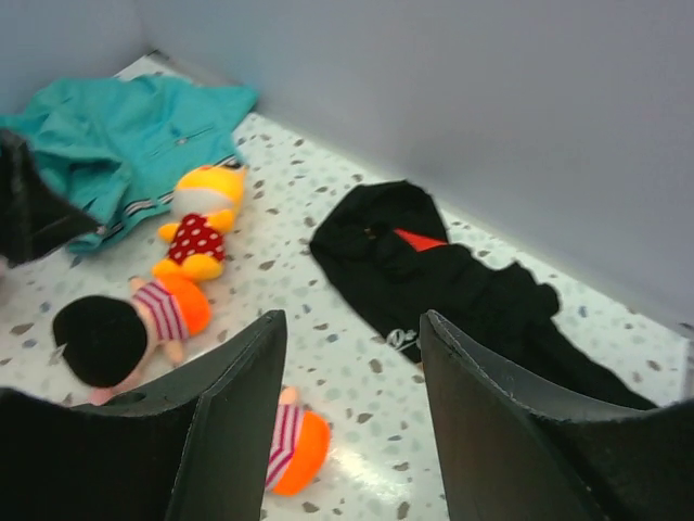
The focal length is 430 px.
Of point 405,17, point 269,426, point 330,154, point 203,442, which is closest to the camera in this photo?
point 203,442

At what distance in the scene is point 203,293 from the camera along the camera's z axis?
1.988ft

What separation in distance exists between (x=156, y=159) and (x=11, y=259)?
1.301 ft

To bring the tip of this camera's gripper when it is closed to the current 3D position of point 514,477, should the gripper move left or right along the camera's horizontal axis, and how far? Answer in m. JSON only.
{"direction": "right", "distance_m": 0.026}

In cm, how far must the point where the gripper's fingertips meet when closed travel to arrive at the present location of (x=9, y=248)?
31.7

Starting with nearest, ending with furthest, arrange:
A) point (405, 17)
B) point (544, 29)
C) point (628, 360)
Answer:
point (544, 29) < point (405, 17) < point (628, 360)

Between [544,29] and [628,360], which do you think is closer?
[544,29]

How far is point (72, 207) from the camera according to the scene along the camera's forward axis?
0.356m

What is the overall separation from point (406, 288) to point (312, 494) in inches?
11.44

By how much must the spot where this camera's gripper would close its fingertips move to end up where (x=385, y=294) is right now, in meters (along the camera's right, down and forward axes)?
(0.045, 0.022, 0.469)

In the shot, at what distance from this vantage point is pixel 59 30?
2.343 ft

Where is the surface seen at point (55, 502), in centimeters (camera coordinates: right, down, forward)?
(-2.9, 2.3, 4.1)

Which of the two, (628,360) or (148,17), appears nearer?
(628,360)

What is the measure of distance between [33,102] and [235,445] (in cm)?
84.8

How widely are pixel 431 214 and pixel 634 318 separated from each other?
36.4 cm

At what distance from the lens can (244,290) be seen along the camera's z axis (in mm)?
615

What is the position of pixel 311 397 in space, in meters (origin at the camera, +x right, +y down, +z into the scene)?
(-0.057, 0.170, 0.553)

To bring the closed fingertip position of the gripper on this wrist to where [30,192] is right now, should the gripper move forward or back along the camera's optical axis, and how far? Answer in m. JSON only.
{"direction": "forward", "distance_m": 0.162}

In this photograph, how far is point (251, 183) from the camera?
2.334 feet

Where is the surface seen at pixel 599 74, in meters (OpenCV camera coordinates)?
(0.279, -0.221, 0.483)

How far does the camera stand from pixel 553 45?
48.5 centimetres

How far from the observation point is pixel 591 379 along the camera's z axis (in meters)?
0.567

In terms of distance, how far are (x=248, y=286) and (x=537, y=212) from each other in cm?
45.8

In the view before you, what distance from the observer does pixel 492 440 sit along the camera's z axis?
72 millimetres

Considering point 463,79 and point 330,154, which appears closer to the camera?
point 463,79

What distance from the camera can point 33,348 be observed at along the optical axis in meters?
0.540

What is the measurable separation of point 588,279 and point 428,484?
1.387 feet
